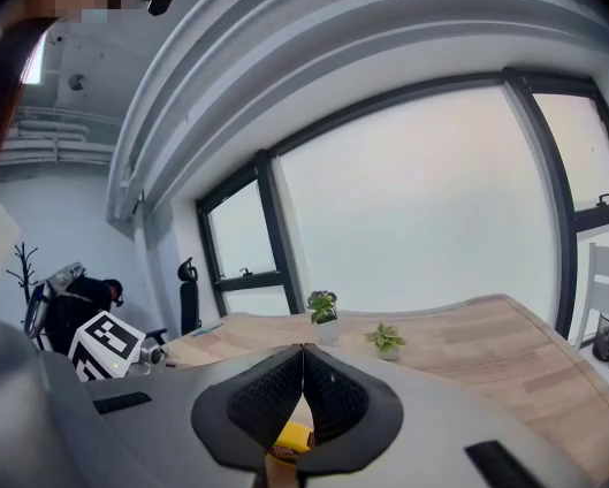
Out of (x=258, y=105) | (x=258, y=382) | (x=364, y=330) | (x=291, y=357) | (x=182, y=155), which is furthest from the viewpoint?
(x=182, y=155)

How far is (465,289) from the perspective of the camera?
0.684 m

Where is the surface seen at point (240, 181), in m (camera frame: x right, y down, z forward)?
(-0.498, -0.495, 1.288)

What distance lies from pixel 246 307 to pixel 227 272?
0.393 m

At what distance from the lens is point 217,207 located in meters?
1.512

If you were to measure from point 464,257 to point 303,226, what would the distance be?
935 mm

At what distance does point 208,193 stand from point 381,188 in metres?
1.466

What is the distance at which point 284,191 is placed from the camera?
1.159m

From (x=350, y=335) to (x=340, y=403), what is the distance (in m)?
0.480

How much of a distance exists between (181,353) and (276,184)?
1.090 meters

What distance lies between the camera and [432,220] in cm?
76.3

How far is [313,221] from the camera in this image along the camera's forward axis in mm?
1091

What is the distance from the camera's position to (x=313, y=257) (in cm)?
111.2

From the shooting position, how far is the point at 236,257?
1440 millimetres

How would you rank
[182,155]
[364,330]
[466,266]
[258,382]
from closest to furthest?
[258,382] → [364,330] → [466,266] → [182,155]

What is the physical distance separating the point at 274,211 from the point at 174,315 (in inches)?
70.31

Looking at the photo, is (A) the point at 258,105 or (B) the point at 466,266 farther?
(A) the point at 258,105

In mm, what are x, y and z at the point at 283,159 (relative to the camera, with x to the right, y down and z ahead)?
(-143, -591, 1161)

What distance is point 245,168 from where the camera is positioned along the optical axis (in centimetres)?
124.8

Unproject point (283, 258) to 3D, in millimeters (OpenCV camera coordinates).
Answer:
(-131, 91, 1096)

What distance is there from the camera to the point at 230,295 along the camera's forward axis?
1505 millimetres

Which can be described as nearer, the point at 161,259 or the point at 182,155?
the point at 182,155

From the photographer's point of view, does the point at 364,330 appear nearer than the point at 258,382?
No
